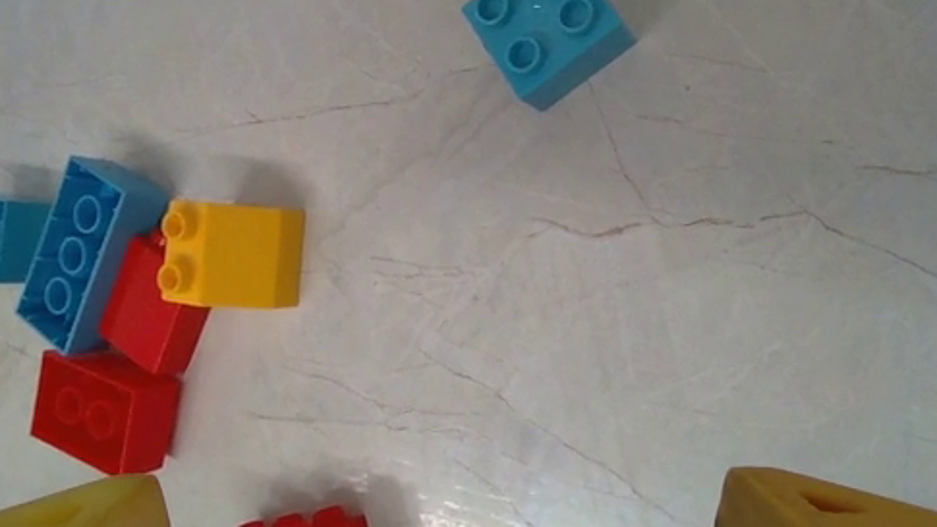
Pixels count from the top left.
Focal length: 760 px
If the picture were flipped upside down, would the red lego @ (103, 410) be below the yellow lego @ (232, 255)?
Answer:
No.
Suppose I flip the picture like a mirror. Where does the yellow lego @ (232, 255) land relative to the blue square lego @ (545, 22): right or left?
Answer:
Right.
A stop to keep the yellow lego @ (232, 255) from being shoved away by the gripper should go on which side of the yellow lego @ (232, 255), left or right, in the camera's view?
Answer:
Left.
In a Cartesian frame with y pointing up over the image, would subtracting the y of the red lego @ (103, 410) from the y of the yellow lego @ (232, 255) give a negative or positive number?
Answer:
Positive.
If someone pokes the right side of the blue square lego @ (545, 22) from the camera's perspective, does it slide farther or closer with respect to the red lego @ (103, 410)?
Answer:
Closer.
